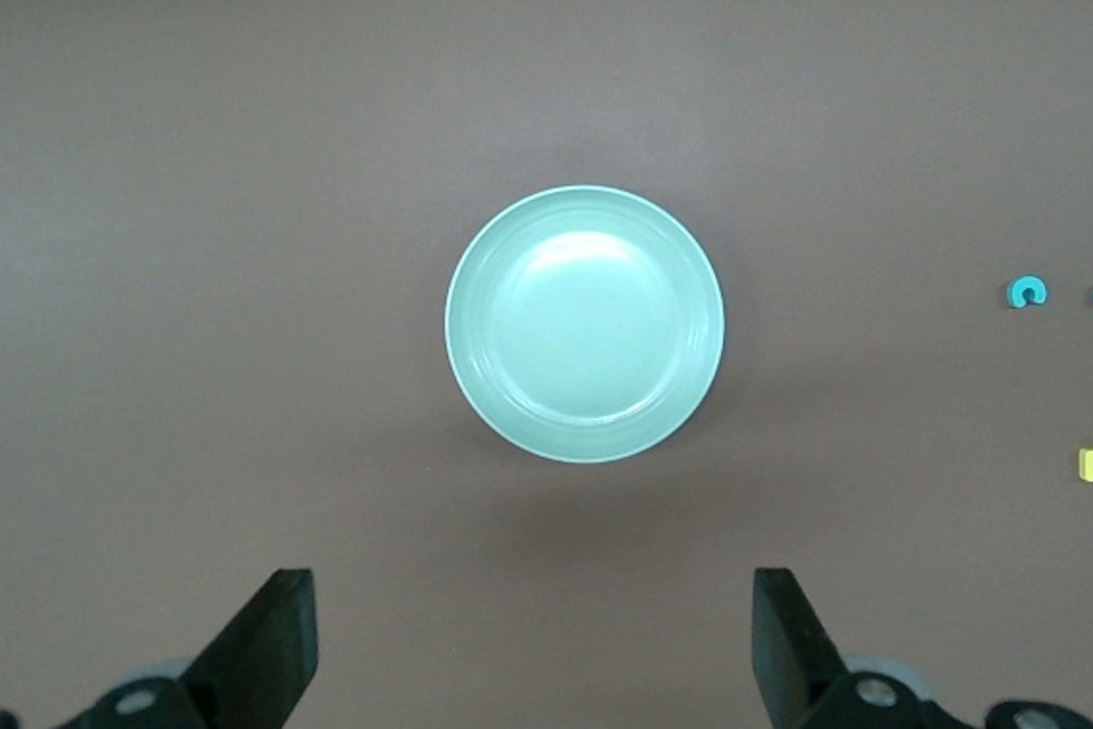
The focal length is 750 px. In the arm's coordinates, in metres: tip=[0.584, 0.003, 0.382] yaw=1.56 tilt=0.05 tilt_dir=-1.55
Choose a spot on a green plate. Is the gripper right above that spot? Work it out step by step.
Green plate: pixel (583, 309)
Where the gripper would land: (595, 342)
Gap right in the image ≈ -0.007 m
Gap up in the image ≈ 0.024 m
Image right, in the arm's axes = (cos(yaw), sin(yaw)) = (cos(1.56), sin(1.56)) = (0.011, 1.000)
Image up, in the arm's axes = (-sin(yaw), cos(yaw)) = (-1.000, 0.011)
Move = gap right * image right + gap up * image up = -0.007 * (0.011, 1.000) + 0.024 * (-1.000, 0.011) = (-0.024, -0.007) m
New position = tip + move = (0.584, 0.003) + (-0.024, -0.007) = (0.560, -0.004) m
Length of the move = sqrt((-0.024)^2 + (-0.007)^2) = 0.025 m
Lined up (within 0.02 m)? 0.025 >= 0.02, so no
